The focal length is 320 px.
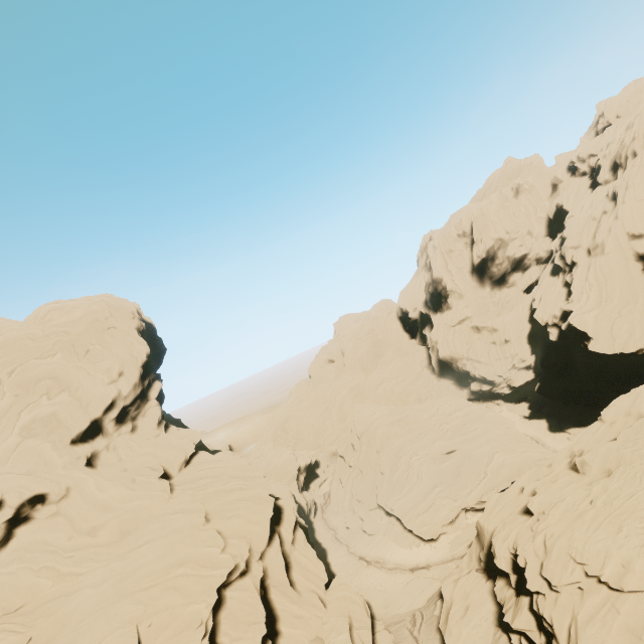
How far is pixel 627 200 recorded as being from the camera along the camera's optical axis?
43.4m

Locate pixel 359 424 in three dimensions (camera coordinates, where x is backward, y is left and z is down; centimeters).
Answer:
(-5447, -638, 1728)

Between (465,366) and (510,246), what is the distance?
26.5 metres

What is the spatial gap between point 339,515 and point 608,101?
9660cm

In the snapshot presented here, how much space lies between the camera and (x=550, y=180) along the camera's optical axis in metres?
68.4

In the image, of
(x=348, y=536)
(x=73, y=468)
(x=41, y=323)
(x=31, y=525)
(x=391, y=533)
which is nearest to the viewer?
(x=31, y=525)

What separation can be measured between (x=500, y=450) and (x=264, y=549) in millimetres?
33657

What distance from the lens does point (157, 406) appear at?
115ft

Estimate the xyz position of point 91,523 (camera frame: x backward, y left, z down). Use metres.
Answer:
(-25.77, 18.48, 16.14)

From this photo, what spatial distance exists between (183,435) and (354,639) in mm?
24091

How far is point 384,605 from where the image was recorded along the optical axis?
33.8 m

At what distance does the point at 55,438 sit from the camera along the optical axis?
87.9 feet

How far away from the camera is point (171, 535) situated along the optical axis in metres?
25.0

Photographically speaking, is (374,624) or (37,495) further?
(374,624)

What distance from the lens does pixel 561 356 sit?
53438 millimetres

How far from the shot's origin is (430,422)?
51.5 metres

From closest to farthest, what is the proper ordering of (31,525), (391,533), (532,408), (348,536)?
(31,525)
(391,533)
(348,536)
(532,408)

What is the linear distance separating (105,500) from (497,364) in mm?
65521

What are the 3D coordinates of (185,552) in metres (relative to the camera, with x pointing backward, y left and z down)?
(-23.84, 10.10, 17.10)

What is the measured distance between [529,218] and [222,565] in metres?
76.7

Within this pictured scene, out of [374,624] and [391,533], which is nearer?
[374,624]

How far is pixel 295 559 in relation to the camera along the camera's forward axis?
3028cm

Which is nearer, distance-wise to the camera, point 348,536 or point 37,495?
point 37,495
